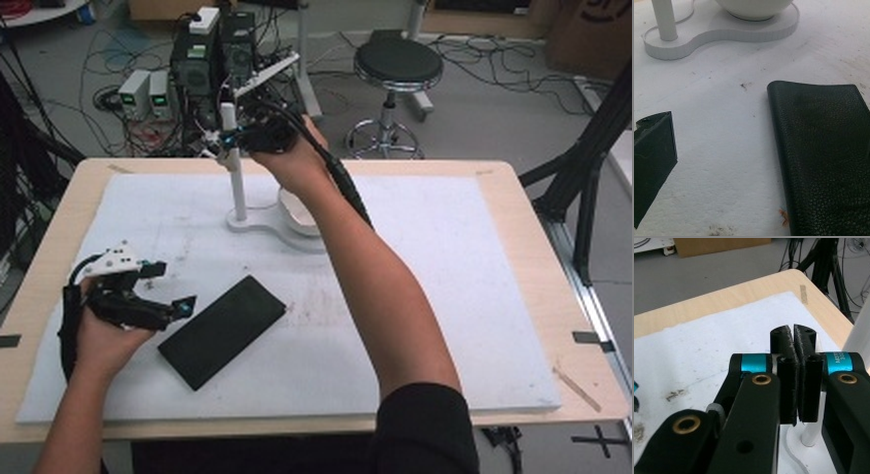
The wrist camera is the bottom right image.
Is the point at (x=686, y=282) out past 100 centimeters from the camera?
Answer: Yes
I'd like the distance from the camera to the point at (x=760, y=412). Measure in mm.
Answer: 62 millimeters
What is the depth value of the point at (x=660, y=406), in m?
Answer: 0.338 meters
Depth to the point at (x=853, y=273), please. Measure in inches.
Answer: 65.4 inches
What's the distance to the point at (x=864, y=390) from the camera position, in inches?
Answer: 2.6 inches
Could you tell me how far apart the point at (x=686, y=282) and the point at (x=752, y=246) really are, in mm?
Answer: 646 millimeters
